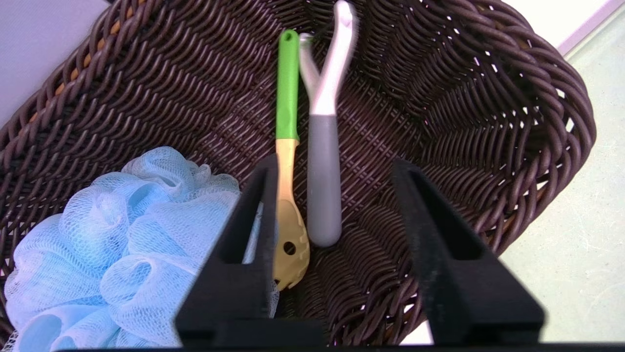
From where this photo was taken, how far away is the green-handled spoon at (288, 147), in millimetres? approx. 219 millimetres
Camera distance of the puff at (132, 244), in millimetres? approx. 135 millimetres
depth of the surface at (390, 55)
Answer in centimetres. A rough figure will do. approx. 19 centimetres
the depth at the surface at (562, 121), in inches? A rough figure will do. approx. 5 inches
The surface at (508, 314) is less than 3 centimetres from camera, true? no
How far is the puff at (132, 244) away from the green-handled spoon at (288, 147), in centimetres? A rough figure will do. approx. 11 centimetres
